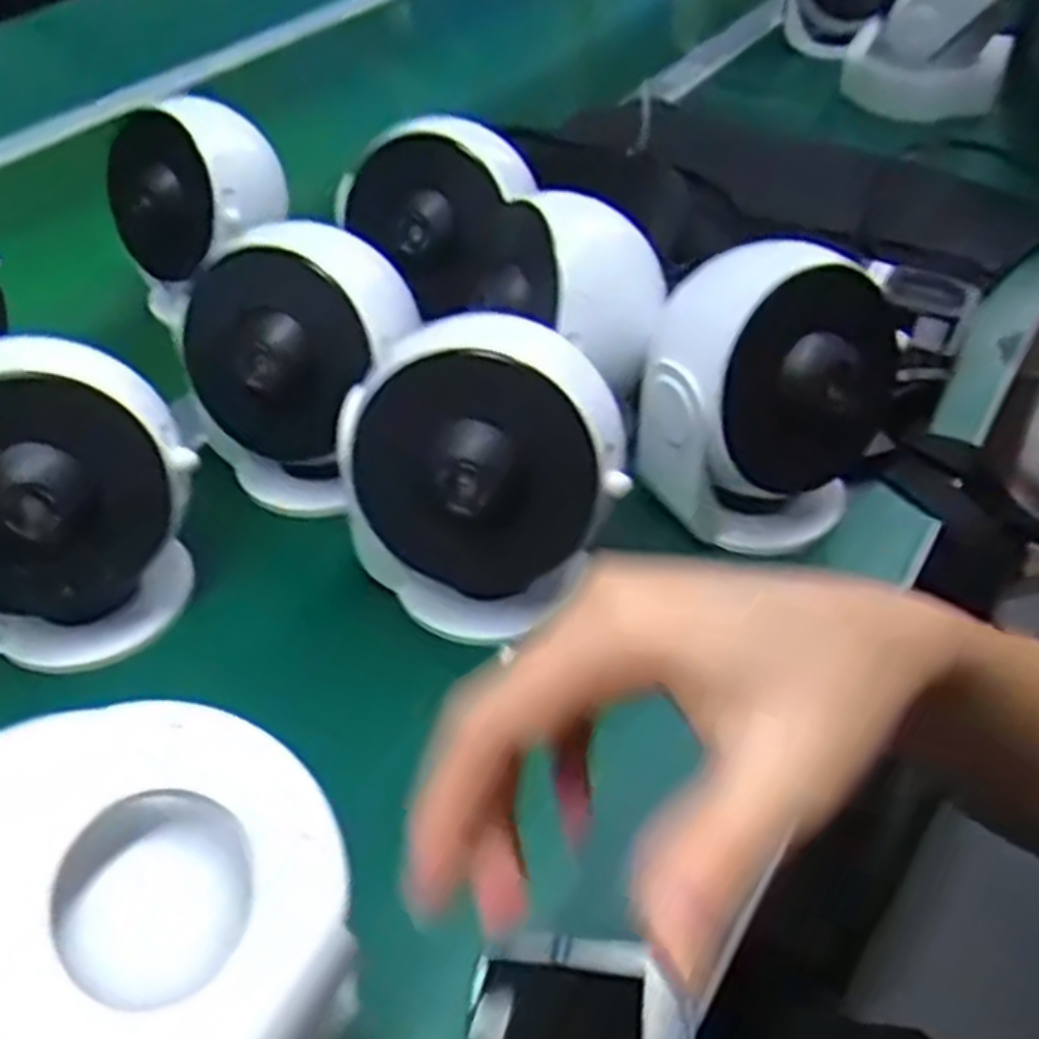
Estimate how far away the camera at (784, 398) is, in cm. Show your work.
Edges: (766, 240), (766, 557)
Real span ≈ 14.1 cm
Span in the image = 557 - 240 = 317 px
Focal length ≈ 980 px
Distance from the camera = focal length × real span / span in the image = 980 × 14.1 / 317 = 43.6 cm
